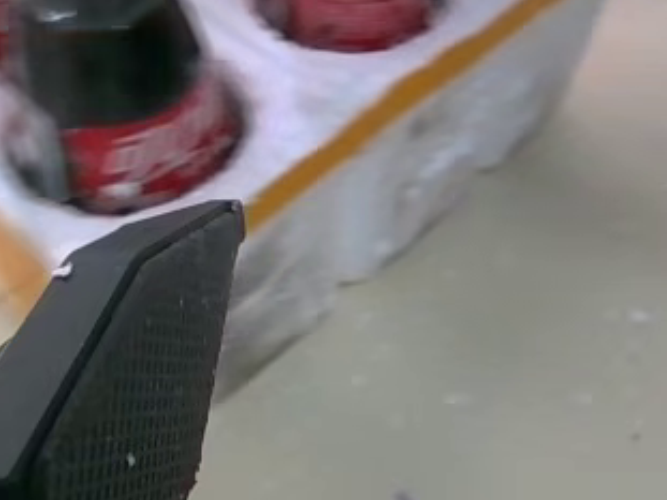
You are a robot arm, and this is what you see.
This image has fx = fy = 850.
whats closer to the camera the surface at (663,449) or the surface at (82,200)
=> surface at (82,200)
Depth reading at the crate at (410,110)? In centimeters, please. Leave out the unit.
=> 26.4
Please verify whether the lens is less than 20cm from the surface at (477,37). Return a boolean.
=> False
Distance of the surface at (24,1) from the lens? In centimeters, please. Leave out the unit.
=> 19.9
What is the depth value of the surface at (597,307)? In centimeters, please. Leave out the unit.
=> 30.9
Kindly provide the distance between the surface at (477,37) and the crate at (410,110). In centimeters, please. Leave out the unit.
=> 3.3
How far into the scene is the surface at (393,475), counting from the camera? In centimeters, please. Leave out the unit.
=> 27.2
